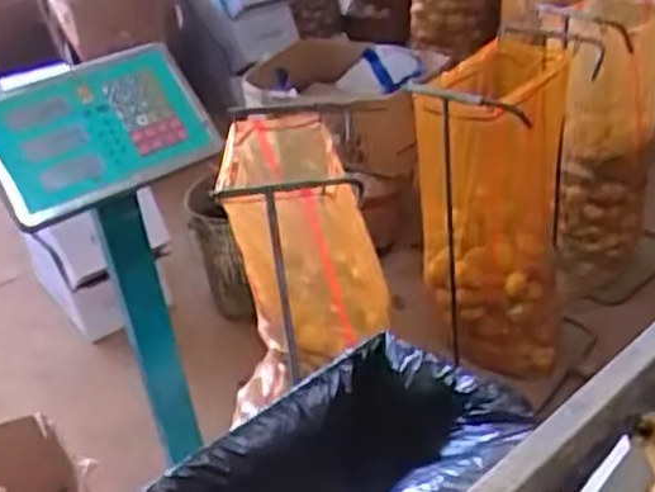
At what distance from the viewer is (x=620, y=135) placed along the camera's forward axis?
1804 millimetres

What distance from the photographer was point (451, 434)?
2.887 feet

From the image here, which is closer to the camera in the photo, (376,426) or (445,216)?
(376,426)

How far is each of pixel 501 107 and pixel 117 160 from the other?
0.749 metres

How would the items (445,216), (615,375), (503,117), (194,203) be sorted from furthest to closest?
(194,203), (445,216), (503,117), (615,375)

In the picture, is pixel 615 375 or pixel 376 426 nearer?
pixel 615 375

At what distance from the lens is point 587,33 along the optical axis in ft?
5.222

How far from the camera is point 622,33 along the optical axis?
64.10 inches

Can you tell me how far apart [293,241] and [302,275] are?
0.216 ft

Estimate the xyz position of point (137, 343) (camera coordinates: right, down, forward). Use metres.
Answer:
(-0.256, 0.131, 1.094)

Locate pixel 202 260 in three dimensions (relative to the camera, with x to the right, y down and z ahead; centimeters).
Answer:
(-31.8, 3.7, 205.5)

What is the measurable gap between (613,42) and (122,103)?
3.724 ft

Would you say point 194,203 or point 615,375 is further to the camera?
point 194,203

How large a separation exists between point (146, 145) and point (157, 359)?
12.48 inches

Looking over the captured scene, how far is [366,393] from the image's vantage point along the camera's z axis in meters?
0.946

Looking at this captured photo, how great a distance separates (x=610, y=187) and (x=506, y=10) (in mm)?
851

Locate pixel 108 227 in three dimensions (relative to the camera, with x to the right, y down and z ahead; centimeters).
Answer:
(-24.8, -2.1, 92.0)

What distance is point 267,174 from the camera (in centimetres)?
157.6

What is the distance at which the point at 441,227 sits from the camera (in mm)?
1751

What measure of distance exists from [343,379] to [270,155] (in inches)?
27.44

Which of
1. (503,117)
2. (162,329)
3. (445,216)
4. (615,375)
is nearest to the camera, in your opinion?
(615,375)

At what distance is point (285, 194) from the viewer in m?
1.275

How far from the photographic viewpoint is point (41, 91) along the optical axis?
34.99 inches
